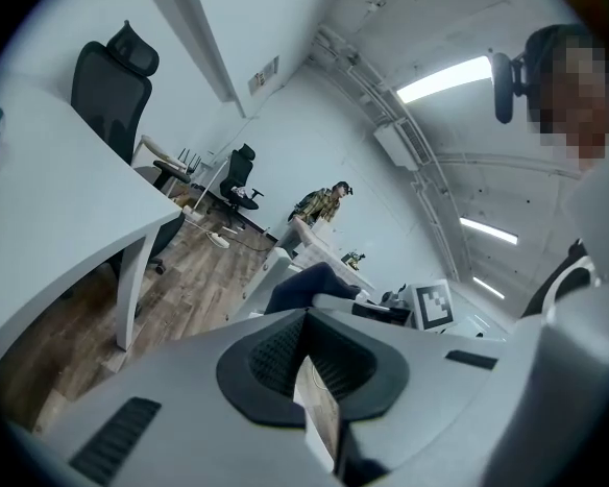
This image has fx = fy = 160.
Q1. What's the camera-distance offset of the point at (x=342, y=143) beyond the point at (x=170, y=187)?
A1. ~173 cm

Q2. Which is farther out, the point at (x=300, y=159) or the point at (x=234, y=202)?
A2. The point at (x=300, y=159)

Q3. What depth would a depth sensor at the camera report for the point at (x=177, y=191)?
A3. ~95 cm

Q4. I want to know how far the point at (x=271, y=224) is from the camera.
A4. ~281 cm

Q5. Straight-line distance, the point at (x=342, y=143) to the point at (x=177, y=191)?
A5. ~269 cm

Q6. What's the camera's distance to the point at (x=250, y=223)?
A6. ~272 cm

